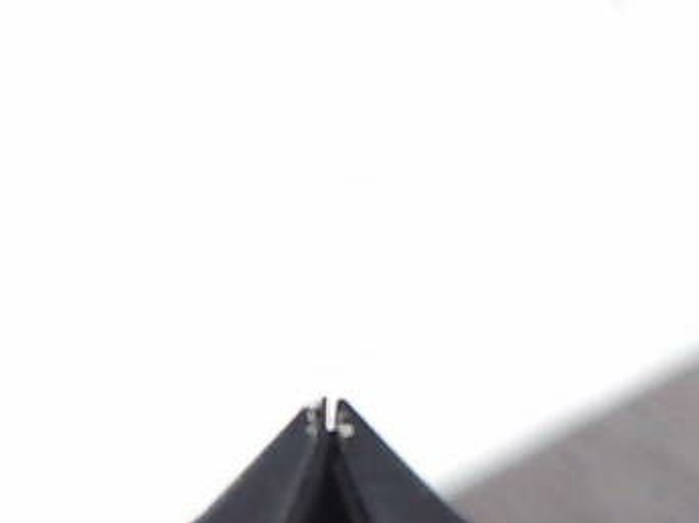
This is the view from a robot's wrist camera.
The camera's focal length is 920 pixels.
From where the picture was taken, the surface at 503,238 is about 1008 mm away.
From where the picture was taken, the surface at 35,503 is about 816 mm away.
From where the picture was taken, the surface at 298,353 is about 921 mm away.
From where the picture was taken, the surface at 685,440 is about 1074 mm away.
